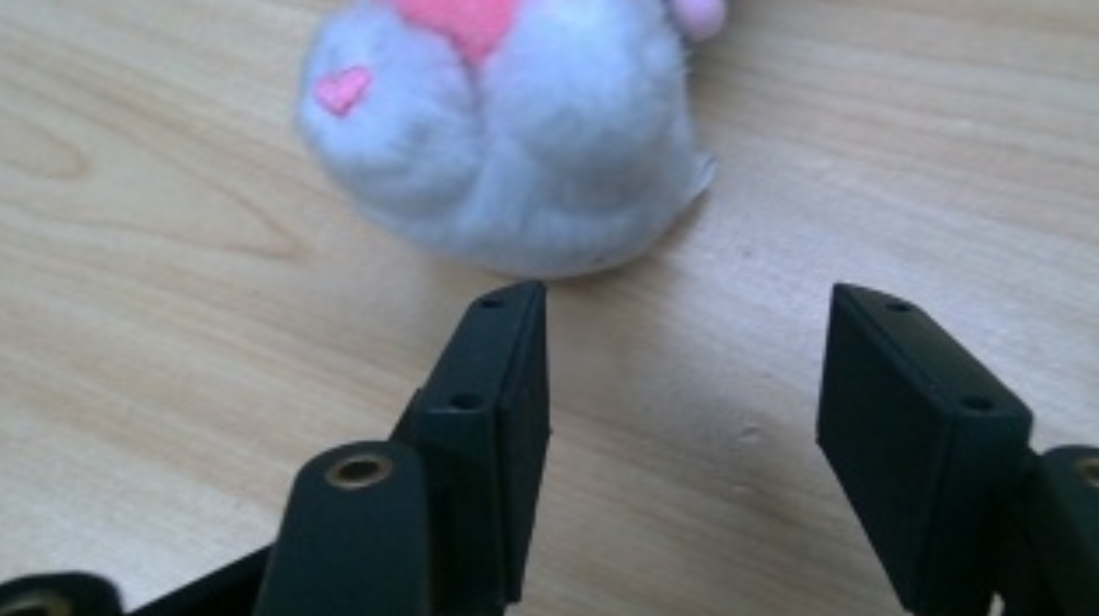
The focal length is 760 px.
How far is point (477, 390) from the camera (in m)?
0.075
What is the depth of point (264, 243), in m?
0.138
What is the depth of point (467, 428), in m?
0.072
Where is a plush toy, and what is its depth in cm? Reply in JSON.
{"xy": [495, 110], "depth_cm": 9.3}
